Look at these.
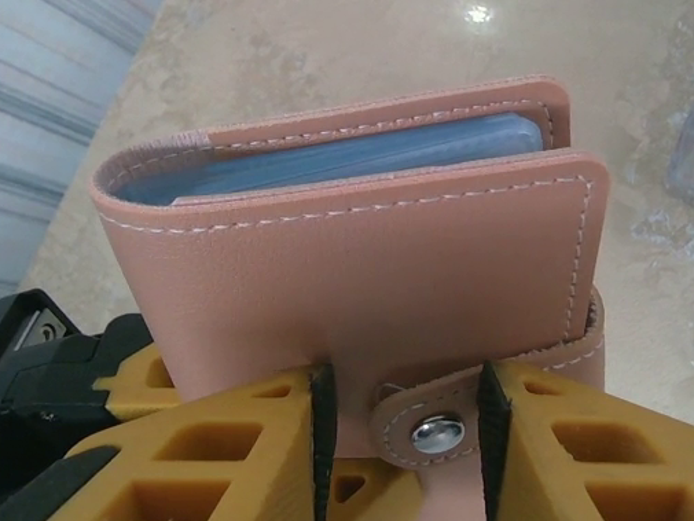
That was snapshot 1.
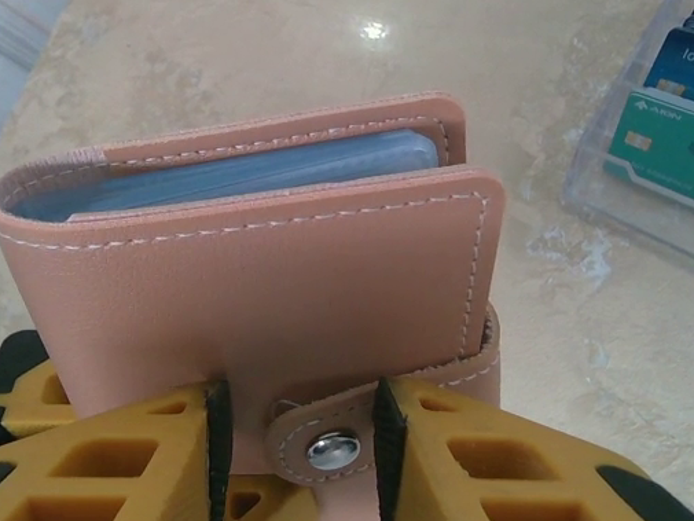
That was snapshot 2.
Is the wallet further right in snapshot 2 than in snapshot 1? no
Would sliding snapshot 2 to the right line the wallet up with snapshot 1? yes
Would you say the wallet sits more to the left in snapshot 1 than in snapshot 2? no
